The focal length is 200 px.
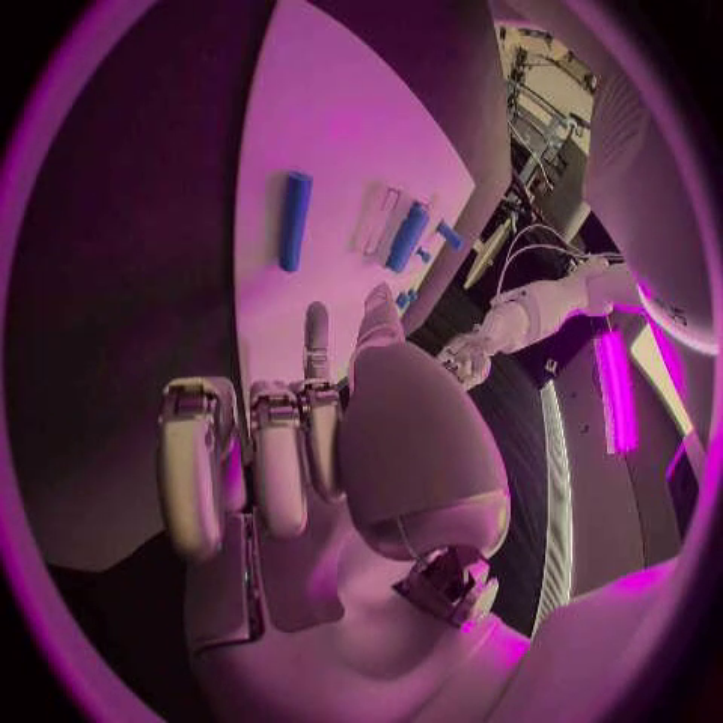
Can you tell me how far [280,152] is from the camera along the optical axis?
79 mm

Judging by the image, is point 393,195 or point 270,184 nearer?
point 270,184

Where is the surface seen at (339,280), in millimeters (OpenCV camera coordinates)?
(-16, -63, 192)

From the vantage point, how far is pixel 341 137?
3.70 inches

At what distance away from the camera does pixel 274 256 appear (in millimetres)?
122

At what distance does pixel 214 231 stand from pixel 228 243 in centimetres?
1.1

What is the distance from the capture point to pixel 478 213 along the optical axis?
15.95 inches

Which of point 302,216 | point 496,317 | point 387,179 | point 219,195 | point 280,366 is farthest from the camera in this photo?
point 496,317

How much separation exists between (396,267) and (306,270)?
97 millimetres

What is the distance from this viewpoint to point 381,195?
15.1 cm

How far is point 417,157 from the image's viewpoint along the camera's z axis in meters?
0.146

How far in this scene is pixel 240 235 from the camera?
94 millimetres

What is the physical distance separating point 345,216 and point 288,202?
0.062m

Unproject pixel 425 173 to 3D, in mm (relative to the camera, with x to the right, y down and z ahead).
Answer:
(72, -155, 169)

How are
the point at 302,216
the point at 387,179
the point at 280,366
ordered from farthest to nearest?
the point at 280,366
the point at 387,179
the point at 302,216

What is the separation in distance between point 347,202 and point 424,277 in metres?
0.323

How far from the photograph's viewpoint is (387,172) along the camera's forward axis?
13.8 centimetres

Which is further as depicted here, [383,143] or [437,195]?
[437,195]

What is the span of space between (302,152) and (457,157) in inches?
8.41

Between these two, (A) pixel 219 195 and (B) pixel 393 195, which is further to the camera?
(B) pixel 393 195

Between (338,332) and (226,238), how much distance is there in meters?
0.180

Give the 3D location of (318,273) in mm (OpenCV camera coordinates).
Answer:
(-31, -60, 164)

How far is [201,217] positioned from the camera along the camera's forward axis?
74 mm
